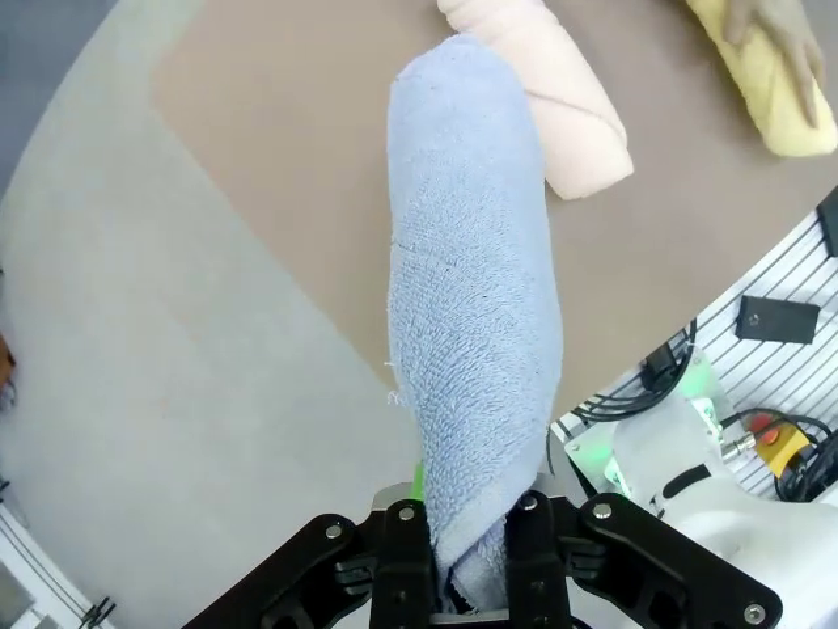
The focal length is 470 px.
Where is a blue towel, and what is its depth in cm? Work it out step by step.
Position in the image: (473, 302)
Edges: (388, 326), (560, 319)
Apparent size = √((560 - 388)² + (326 - 319)²) = 172 px
Physical size ≈ 5.0 cm
Depth = focal length × physical size / apparent size = 470 × 5.0 / 172 = 13.7 cm
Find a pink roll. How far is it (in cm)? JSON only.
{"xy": [578, 121], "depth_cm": 32.9}
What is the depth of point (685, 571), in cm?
7.6
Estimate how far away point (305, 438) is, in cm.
154.8
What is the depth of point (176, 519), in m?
1.79
